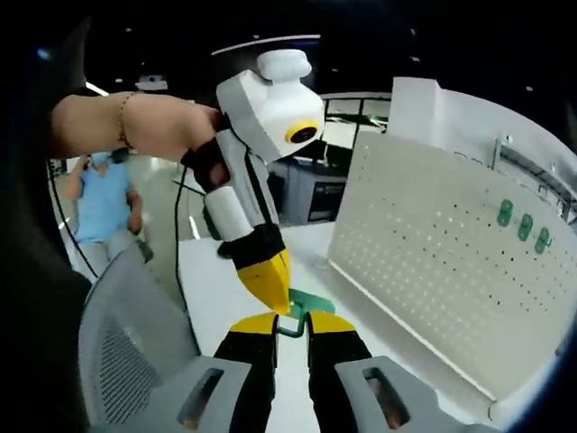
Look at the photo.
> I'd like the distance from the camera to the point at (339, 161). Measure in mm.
3662
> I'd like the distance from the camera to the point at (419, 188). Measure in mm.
306
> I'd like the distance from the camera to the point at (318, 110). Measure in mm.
119
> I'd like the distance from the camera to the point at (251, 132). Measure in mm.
111
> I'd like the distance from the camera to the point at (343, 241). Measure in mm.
492
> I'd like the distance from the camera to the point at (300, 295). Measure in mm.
133
